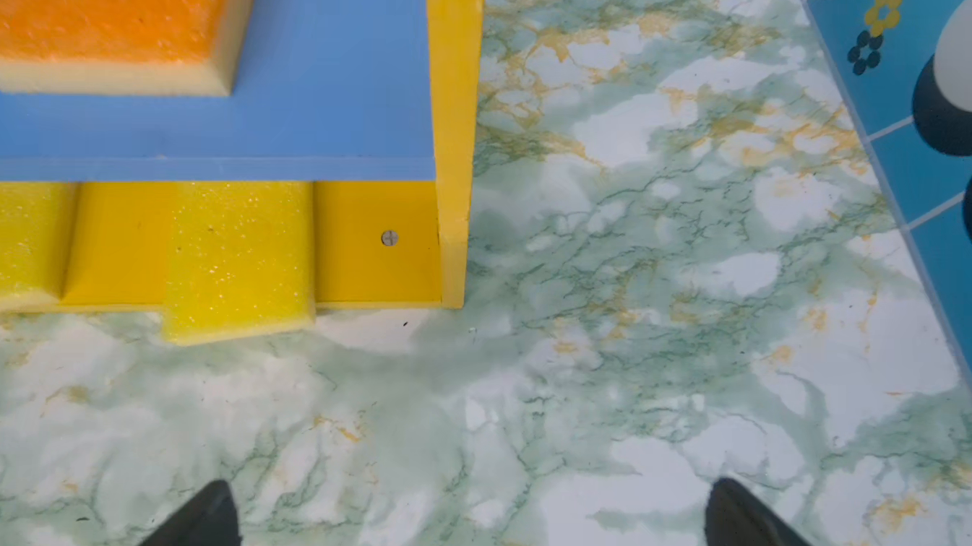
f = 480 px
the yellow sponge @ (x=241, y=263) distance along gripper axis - 15 centimeters.
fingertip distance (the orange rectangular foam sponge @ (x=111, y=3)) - 16 centimeters.
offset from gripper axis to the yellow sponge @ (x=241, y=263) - Left: 11 centimeters and down: 4 centimeters.
